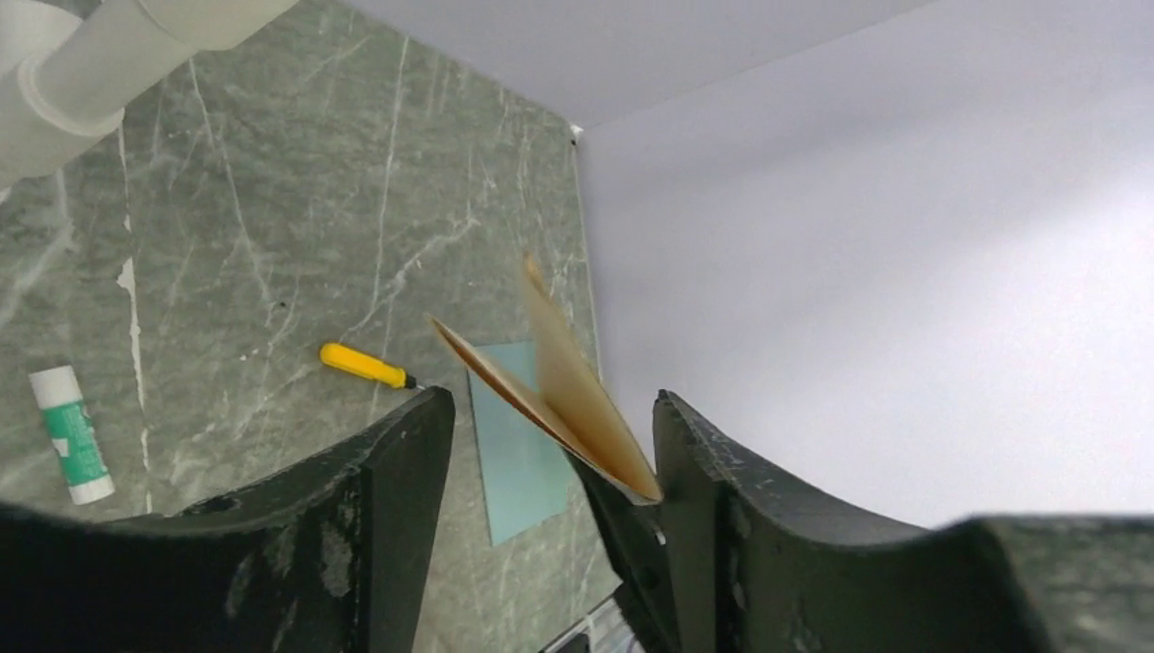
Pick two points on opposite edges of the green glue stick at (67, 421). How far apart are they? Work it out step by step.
True size: about 8.0 cm
Opposite edges: (49, 370), (95, 500)
Size in pixels = sqrt((95 - 49)^2 + (500 - 370)^2) = 138 px
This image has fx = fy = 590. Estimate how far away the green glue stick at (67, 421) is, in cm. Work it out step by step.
Depth = focal length * true size / size in pixels = 590 * 8.0 / 138 = 34.2 cm
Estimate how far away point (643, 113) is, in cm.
91.1
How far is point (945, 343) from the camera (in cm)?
70.6
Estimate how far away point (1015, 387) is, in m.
0.670
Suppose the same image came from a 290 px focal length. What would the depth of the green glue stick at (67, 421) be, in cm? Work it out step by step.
Depth = focal length * true size / size in pixels = 290 * 8.0 / 138 = 16.8 cm
